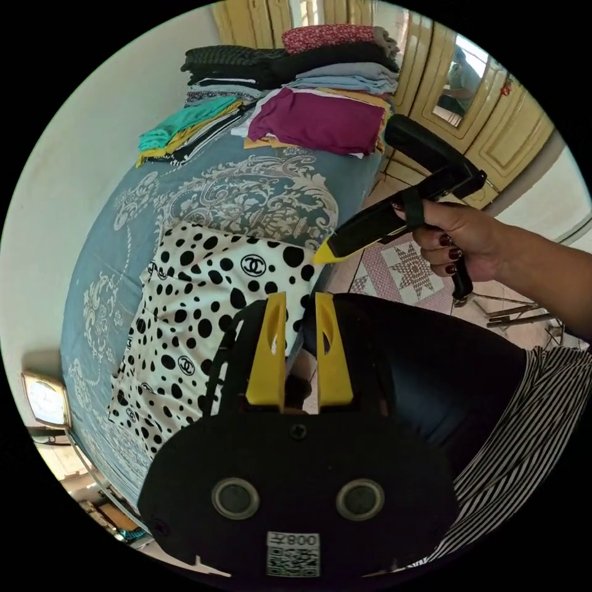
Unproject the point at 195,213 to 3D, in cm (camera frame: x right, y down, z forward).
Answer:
(-29.8, -25.6, 41.3)

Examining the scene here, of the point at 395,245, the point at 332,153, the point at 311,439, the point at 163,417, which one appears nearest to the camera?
the point at 311,439

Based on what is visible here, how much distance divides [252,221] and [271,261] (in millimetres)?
140

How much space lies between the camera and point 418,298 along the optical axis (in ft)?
3.222

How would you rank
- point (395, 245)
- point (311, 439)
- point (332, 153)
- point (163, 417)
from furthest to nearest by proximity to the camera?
point (395, 245)
point (332, 153)
point (163, 417)
point (311, 439)

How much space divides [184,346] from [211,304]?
11.1 centimetres

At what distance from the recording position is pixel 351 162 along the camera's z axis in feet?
1.391

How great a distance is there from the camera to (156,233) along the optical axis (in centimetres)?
41.2

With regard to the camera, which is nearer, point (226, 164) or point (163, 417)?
point (163, 417)

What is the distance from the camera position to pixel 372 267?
1.036 m

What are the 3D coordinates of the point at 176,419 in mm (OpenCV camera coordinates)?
(-298, 284, 304)

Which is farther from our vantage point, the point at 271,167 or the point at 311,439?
the point at 271,167

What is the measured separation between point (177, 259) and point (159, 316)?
14.2 centimetres

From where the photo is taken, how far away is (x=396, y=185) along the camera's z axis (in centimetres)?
114.0

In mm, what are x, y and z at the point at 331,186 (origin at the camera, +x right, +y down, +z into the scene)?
(89, -312, 406)

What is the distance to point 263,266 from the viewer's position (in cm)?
34.5

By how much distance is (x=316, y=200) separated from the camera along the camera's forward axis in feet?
1.304

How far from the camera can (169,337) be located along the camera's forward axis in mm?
327

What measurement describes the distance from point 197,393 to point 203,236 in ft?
1.190

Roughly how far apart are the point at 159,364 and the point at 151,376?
49 millimetres

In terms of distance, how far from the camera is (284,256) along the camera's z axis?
13.52 inches

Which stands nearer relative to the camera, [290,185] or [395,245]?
[290,185]

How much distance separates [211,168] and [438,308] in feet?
4.736
